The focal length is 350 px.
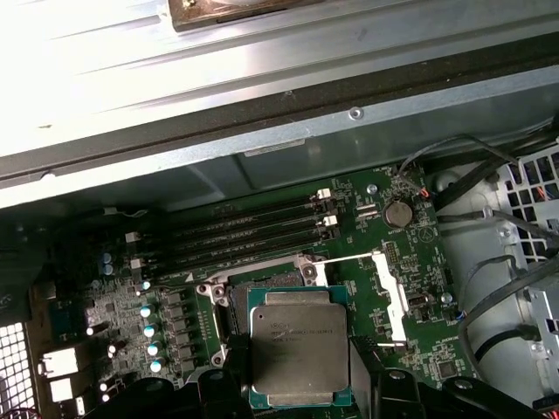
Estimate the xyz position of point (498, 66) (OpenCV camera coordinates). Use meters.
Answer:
(0.080, -0.054, 0.125)

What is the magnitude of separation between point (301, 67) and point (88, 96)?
0.187 m

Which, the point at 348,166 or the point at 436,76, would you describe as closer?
the point at 436,76

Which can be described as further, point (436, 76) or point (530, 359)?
point (530, 359)

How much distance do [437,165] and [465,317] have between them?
122 millimetres

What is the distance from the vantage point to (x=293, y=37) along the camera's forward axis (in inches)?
11.79

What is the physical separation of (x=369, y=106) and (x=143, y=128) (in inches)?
3.29

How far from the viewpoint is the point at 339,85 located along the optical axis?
126 mm

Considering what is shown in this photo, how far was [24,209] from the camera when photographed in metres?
0.184

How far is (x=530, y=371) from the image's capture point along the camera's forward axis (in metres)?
0.269

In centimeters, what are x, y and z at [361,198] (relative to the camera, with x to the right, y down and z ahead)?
(6.4, -1.2, 27.3)

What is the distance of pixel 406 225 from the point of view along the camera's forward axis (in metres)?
0.269

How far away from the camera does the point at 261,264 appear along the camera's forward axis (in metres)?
0.268

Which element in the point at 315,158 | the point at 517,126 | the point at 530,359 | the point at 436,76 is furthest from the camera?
the point at 530,359

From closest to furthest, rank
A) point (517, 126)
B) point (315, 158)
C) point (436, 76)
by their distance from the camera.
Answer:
point (436, 76), point (315, 158), point (517, 126)

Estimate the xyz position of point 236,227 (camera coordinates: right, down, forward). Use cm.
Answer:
(-3.4, 1.0, 27.2)

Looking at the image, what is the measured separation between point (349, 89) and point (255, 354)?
4.53 inches

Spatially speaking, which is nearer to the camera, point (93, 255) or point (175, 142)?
point (175, 142)

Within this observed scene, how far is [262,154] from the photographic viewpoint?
0.171 meters

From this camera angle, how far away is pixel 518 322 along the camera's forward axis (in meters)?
0.270

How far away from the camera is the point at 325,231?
0.267m

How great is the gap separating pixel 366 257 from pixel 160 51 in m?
0.250
